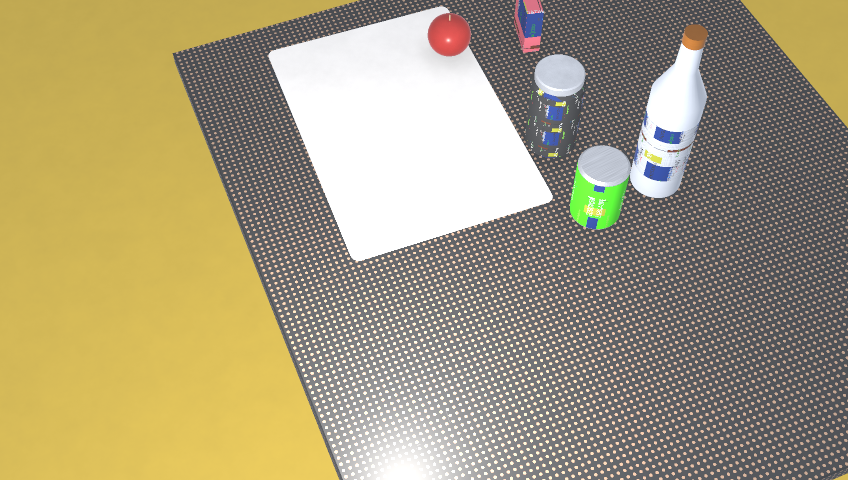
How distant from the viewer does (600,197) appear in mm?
1529

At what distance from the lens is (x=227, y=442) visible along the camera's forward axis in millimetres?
2089

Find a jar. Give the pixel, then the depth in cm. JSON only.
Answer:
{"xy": [555, 106], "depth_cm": 157.2}

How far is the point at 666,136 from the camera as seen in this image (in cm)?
151.8

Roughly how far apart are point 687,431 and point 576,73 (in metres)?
0.524

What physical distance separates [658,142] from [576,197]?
138 millimetres

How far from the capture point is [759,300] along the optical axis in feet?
5.010

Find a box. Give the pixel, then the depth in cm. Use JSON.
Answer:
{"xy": [529, 24], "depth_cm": 175.1}

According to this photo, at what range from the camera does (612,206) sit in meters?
1.552

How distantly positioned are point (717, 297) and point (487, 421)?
37.9cm

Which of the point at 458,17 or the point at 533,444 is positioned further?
the point at 458,17

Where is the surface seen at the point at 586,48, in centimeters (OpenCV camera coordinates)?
(26.9, -31.7, 180.9)

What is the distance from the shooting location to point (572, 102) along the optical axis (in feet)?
5.152

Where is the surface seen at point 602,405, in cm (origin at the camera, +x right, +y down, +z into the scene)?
(23.4, 21.7, 143.4)

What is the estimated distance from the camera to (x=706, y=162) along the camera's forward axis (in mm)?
1670

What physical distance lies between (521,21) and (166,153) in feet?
3.437

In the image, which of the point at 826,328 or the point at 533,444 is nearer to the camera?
the point at 533,444

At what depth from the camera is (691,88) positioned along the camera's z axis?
57.44 inches

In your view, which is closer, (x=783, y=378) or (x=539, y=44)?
(x=783, y=378)
